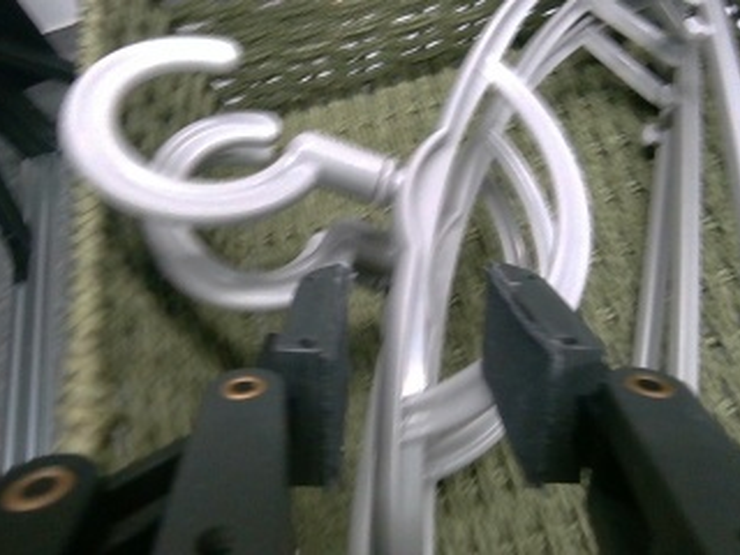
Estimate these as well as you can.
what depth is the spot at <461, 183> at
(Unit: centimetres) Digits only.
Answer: 17.8
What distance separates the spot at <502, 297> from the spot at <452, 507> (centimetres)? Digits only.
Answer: 12.0
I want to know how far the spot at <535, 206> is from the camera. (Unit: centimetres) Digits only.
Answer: 18.3
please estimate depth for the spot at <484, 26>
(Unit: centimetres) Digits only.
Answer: 25.7
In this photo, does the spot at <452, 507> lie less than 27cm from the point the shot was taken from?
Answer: Yep.
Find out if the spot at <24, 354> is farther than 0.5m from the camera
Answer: Yep.
